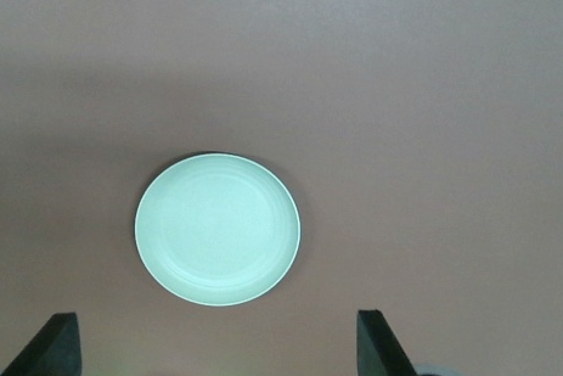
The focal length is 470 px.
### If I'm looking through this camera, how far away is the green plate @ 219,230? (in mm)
roughly 654mm

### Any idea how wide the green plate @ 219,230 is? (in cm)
roughly 23cm

